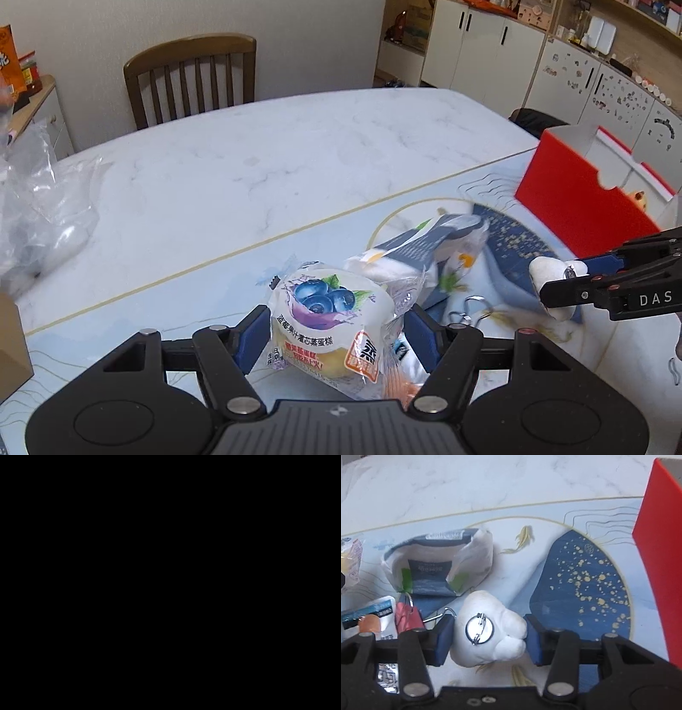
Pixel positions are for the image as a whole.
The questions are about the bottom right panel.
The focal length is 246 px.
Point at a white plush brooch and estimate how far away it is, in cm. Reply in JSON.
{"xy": [488, 632], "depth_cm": 13.4}
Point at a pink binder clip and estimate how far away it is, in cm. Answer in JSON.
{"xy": [407, 617], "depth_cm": 21.9}
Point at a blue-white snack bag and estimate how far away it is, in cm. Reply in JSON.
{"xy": [439, 564], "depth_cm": 23.3}
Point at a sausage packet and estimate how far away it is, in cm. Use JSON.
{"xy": [370, 620], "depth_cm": 23.5}
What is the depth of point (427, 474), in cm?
42.2
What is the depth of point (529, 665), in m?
0.198
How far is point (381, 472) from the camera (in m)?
0.473
